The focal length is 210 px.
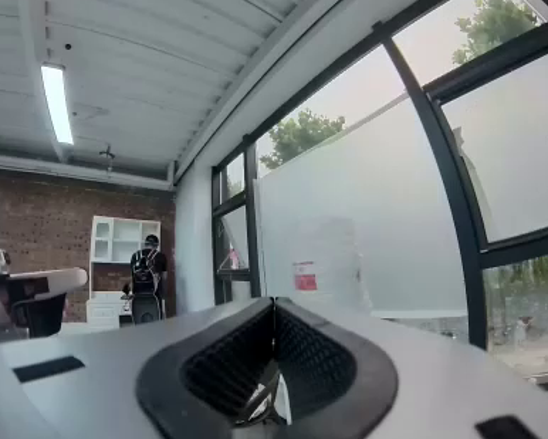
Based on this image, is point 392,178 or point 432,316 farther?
point 392,178

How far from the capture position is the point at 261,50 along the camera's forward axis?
1421 millimetres

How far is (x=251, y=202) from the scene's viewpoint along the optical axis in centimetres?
213.0

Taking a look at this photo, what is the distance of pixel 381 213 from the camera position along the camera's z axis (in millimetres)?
1149

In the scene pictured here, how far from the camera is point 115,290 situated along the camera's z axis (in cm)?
275.3

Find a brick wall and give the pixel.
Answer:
[23, 215]

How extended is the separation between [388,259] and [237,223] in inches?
71.00

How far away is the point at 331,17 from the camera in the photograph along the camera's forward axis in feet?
3.303

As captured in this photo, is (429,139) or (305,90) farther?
(305,90)

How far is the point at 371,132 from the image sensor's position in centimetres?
119.2

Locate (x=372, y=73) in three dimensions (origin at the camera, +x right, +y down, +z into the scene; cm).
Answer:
(66.6, -97.2, 116.5)

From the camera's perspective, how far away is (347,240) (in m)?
0.706

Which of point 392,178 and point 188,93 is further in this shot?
point 188,93

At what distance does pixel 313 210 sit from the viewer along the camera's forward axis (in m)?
1.569

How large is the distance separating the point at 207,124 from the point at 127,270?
2481 millimetres

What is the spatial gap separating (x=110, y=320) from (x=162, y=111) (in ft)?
8.460

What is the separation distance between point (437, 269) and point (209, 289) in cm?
242.0

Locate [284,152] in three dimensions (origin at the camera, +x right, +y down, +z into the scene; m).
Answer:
(0.096, -0.606, 1.881)
